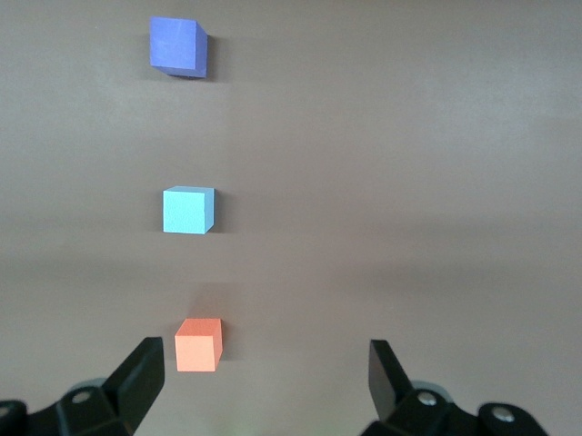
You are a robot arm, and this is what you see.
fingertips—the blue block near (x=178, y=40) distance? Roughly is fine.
44 centimeters
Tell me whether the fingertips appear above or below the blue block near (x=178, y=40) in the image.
below
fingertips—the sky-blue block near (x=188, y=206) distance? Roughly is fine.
37 centimeters
